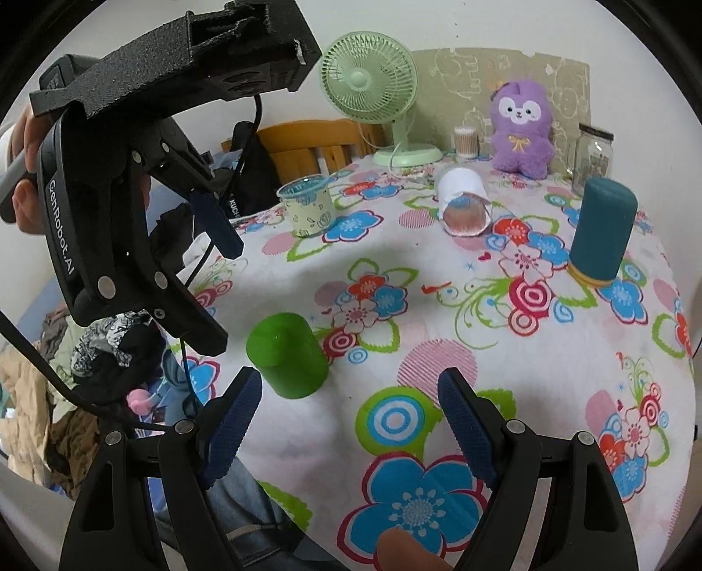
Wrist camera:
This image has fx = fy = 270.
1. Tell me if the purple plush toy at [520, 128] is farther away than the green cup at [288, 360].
yes
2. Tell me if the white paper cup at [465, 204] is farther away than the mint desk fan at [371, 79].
no
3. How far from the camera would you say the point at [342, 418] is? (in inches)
Approximately 7.0 inches.
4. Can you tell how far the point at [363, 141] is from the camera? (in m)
The depth is 0.690 metres.
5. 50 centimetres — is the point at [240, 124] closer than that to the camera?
no
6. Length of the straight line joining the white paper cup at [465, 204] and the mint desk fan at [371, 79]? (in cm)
That's roughly 34.0 centimetres.
